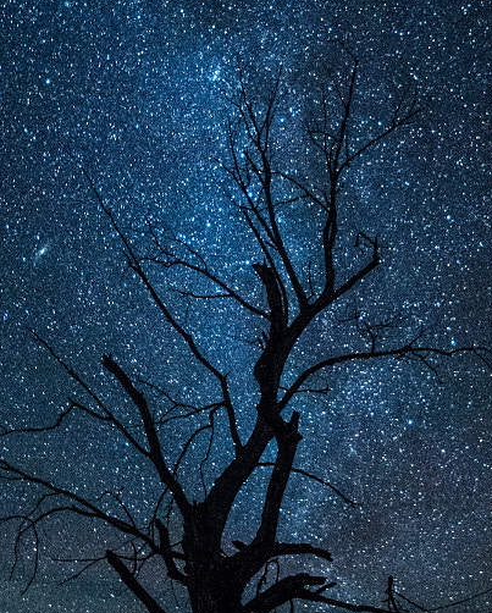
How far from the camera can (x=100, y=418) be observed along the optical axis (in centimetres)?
510

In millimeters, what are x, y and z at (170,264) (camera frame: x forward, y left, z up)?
(6082, 721, 382)

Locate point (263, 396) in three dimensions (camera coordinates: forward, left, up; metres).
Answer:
(5.64, -0.15, -0.81)

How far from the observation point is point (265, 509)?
17.6 ft

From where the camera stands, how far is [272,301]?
5.96 meters

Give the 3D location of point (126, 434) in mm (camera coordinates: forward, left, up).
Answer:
(5029, 943, -1019)

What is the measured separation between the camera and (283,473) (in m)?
5.45

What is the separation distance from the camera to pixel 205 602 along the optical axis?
4979mm

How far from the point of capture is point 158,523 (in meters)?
5.04

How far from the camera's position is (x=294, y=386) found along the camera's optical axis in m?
5.65

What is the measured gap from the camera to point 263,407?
5.57m

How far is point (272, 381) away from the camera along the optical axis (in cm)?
569
